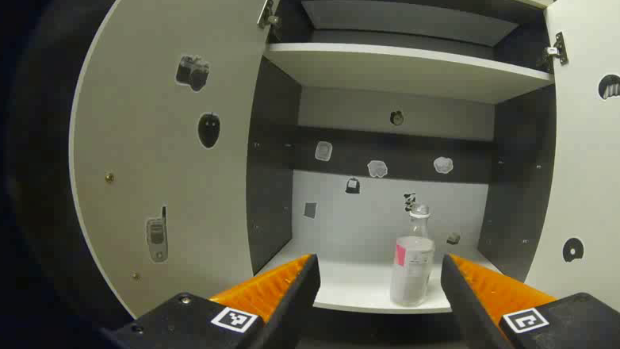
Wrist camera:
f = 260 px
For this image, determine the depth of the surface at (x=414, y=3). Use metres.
0.356 meters

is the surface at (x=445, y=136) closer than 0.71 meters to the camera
yes

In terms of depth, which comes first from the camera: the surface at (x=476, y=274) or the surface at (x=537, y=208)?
the surface at (x=476, y=274)

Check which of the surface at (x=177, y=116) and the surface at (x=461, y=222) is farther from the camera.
the surface at (x=461, y=222)

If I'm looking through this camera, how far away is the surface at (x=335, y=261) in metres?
0.542 meters

